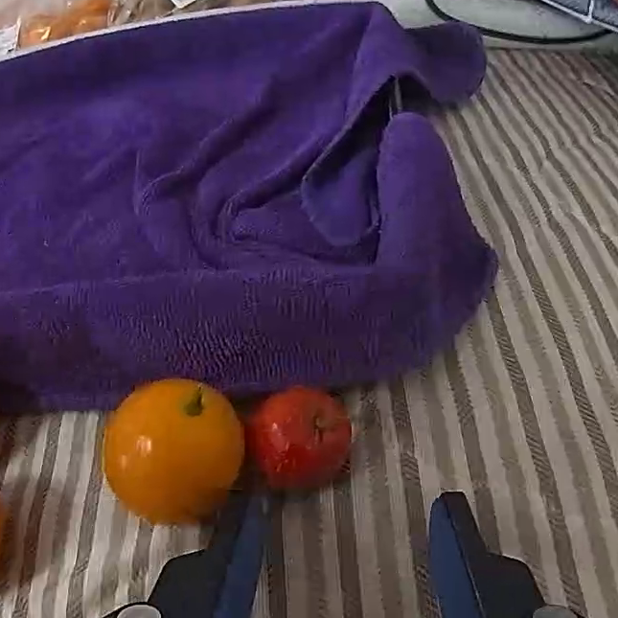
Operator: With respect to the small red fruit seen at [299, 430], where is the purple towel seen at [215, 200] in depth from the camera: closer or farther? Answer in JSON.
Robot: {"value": "farther"}
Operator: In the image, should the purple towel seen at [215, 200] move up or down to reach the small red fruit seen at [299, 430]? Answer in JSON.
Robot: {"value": "down"}
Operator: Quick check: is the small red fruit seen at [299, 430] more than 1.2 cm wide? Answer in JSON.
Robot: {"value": true}
